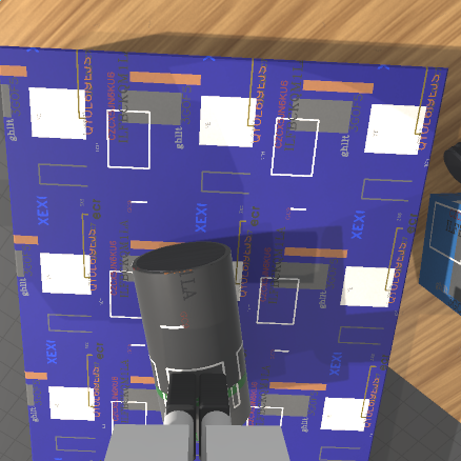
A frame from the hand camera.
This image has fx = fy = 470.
> What offset, measured in the gripper's frame, separates the fingertips from the battery? Round it. Answer in a sentence.
Relative to the gripper's fingertips, the battery is positioned 0 in to the left, 1 in up and 0 in forward.
> Give the sideways, vertical and forward/back distances from the fingertips to the spot at pixel [195, 149]. Round it. Answer in a sentence.
To touch the spot at pixel [195, 149], the robot must shift its gripper 0 in to the left, 3 in up and 1 in forward.
> gripper to the box at [238, 181]: go left or go right? Answer in a sentence.
To center on the box at [238, 181], the arm must translate right.
